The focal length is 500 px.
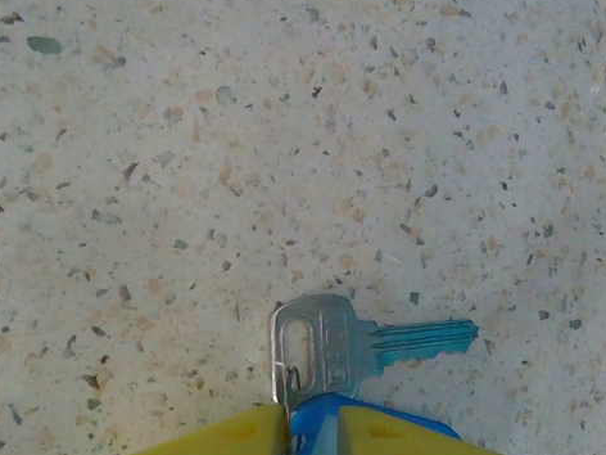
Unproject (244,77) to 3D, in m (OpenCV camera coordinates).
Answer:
(-0.012, -0.031, 0.105)

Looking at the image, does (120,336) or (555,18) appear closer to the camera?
(120,336)

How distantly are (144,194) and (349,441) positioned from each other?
5.8 cm

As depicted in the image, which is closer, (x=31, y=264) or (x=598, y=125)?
(x=31, y=264)

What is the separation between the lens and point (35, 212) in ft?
0.292

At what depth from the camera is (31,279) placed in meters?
0.088

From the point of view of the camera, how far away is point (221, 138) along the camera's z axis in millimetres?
102

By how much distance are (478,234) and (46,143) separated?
0.320 feet

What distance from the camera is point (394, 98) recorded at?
0.388 ft

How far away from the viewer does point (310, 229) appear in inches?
4.27

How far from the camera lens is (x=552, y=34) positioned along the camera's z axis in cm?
13.8

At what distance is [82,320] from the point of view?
0.091 metres

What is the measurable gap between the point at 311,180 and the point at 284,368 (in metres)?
0.040

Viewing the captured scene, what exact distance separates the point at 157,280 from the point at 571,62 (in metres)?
0.125

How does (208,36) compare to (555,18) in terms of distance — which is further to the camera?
(555,18)

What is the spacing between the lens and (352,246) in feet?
0.367

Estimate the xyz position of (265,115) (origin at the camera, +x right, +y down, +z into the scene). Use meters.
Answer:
(-0.008, -0.023, 0.106)

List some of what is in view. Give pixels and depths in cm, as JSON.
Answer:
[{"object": "blue-headed key", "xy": [334, 343], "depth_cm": 10.8}]
